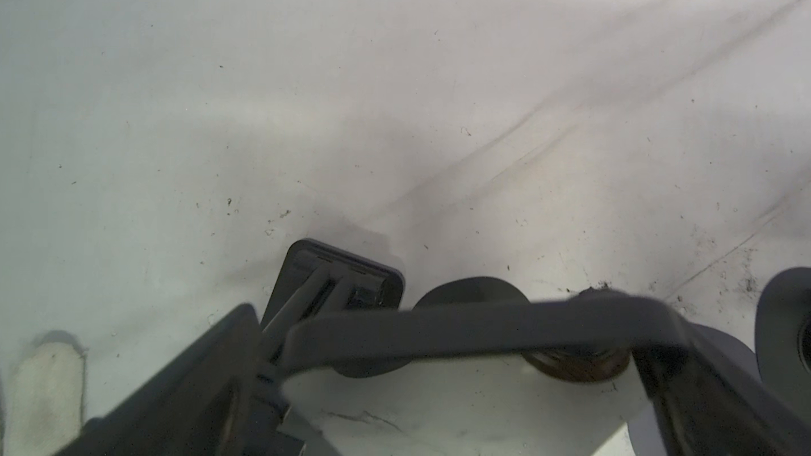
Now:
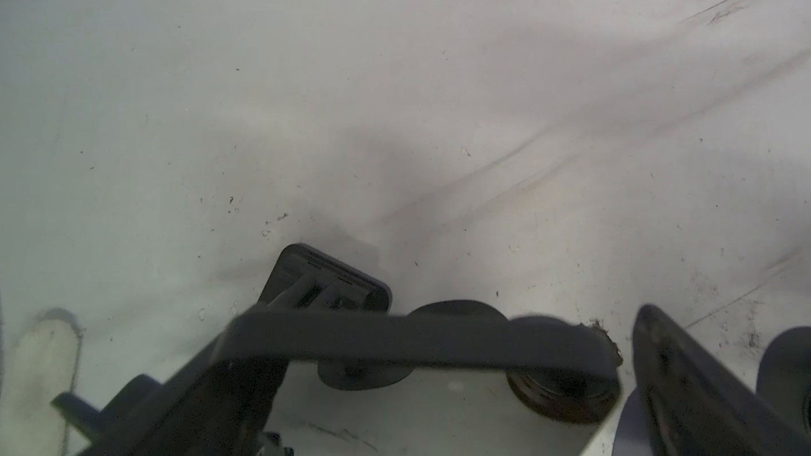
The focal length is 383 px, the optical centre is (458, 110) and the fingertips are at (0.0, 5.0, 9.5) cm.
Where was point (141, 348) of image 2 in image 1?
[150, 360]
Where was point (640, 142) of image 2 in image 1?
[635, 107]
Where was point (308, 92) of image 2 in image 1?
[299, 84]
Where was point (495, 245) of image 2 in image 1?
[503, 221]
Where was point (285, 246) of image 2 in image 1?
[292, 242]
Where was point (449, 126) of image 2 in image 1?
[447, 107]
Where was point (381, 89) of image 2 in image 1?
[375, 75]
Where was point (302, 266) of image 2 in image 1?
[314, 261]
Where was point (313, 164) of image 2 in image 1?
[312, 157]
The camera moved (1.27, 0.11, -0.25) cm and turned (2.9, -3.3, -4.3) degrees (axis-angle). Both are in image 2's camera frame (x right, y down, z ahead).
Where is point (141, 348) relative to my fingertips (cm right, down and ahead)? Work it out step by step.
Same point in image 1: (150, 360)
Lens distortion: small, but non-square pixels can throw off triangulation
Depth ≈ 21.8 cm
Right of the camera ≈ -18.1 cm
Down from the camera ≈ 12.7 cm
Offset = (right, down, depth) - fingertips = (-18.1, 12.7, 21.8) - (0.0, 5.0, 9.5) = (-18.1, 7.7, 12.3) cm
If I closed now, would that point be between the fingertips? no
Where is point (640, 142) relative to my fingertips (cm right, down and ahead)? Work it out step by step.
Same point in image 1: (635, 107)
Lens distortion: small
Corrected for the turn = (635, 107) rotated by (-2.9, 3.3, 4.3) degrees = (662, 141)
Disparity in x = 662 - 640 = 22 px
Pixels from centre = 662 - 458 = 204 px
Depth = (focal length × move right - pixels from centre × move ahead) / disparity = (383 × 1.27 - 204 × (-0.25)) / 22 = (486.41 - (-51)) / 22 = 537.41 / 22 = 24.4 cm
Right of the camera = (x - centre x) × depth / focal length = (640 - 458) × 24.4 / 383 = 11.6 cm
Down from the camera = (y - centre y) × depth / focal length = (142 - 110) × 24.4 / 383 = 2.0 cm
Offset = (right, down, depth) - fingertips = (11.6, 2.0, 24.4) - (0.0, 5.0, 9.5) = (11.6, -3.0, 14.9) cm
If I closed now, would that point be between the fingertips? no
